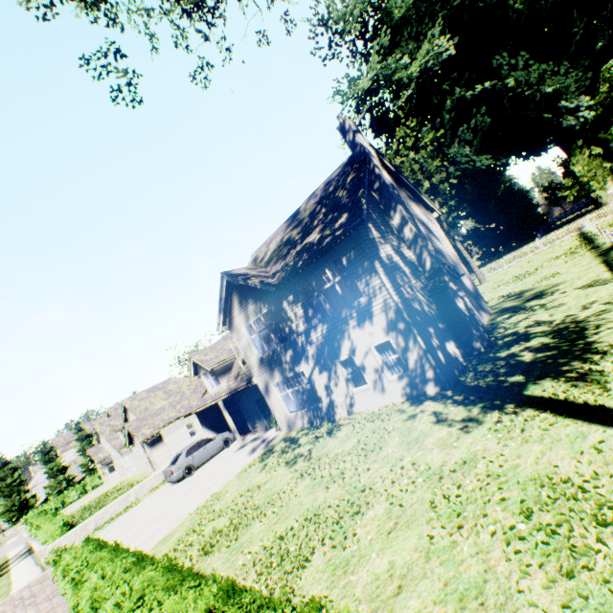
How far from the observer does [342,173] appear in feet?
51.3

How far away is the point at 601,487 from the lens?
14.9ft

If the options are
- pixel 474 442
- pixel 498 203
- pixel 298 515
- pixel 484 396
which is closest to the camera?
pixel 474 442

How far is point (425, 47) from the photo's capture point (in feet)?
90.3

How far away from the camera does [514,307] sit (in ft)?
54.7

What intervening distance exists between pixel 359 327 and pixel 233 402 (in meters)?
16.0

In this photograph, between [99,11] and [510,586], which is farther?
[99,11]

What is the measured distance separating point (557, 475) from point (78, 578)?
33.5ft

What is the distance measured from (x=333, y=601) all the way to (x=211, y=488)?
11.4 meters

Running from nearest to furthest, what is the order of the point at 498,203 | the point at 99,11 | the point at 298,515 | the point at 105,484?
the point at 298,515 → the point at 99,11 → the point at 105,484 → the point at 498,203

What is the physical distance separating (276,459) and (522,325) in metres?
12.3

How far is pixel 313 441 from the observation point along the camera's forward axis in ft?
43.5

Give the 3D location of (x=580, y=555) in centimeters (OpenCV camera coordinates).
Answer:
(345, 313, 386)

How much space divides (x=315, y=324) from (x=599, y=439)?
994 cm

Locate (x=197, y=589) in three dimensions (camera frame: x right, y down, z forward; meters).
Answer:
(-1.55, 4.04, 4.38)

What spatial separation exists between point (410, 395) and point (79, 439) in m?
70.4

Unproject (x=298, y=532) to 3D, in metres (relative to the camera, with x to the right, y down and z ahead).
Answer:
(-0.20, 5.57, 7.56)

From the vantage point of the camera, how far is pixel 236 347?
880 inches

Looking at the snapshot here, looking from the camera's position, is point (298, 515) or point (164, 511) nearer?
point (298, 515)

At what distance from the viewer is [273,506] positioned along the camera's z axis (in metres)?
9.45

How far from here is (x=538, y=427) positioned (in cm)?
649

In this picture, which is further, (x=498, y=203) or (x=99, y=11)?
(x=498, y=203)

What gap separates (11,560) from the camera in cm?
2416
